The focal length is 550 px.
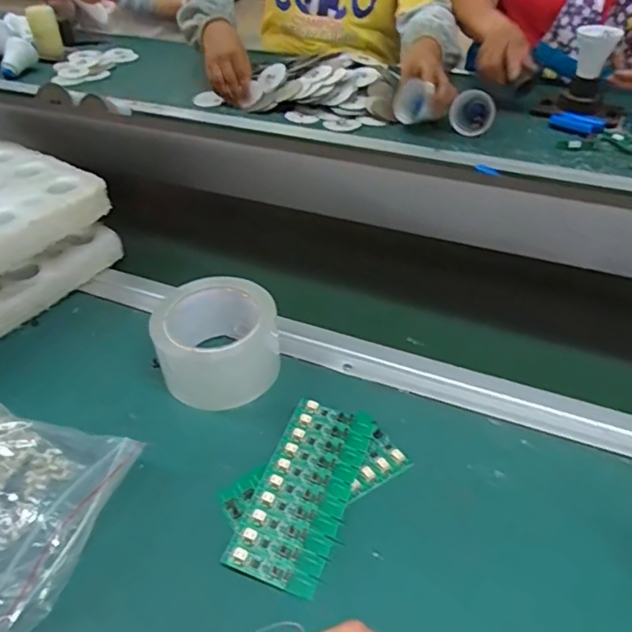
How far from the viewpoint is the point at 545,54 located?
1041 millimetres

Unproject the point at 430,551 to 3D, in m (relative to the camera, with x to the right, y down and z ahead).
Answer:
(0.078, 0.161, 0.376)

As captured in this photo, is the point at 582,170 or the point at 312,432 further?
the point at 582,170

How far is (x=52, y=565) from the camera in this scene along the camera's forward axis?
35.4 cm

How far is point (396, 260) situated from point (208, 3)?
63.1cm

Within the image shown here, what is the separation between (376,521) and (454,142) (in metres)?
0.668

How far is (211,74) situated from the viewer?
1.012m

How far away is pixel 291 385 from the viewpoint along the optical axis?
1.586 feet

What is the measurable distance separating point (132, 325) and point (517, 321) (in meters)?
0.526

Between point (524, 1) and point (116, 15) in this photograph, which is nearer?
point (524, 1)

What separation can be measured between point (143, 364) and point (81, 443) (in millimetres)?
105

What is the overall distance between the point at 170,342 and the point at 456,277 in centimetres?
46.6

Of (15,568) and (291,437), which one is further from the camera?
(291,437)

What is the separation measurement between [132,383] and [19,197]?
0.817 feet

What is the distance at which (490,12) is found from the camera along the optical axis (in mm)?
1089

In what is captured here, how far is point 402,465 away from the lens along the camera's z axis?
421 millimetres

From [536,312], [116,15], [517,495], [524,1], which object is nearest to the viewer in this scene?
[517,495]

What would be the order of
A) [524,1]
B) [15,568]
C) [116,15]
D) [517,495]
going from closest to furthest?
[15,568]
[517,495]
[524,1]
[116,15]

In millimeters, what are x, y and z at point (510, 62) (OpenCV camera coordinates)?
(323, -420, 913)

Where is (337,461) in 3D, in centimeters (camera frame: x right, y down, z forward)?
(1.6, 10.8, 40.9)

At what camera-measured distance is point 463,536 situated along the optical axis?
1.263 ft

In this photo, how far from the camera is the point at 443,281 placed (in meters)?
0.782

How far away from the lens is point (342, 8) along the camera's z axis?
115.1 cm
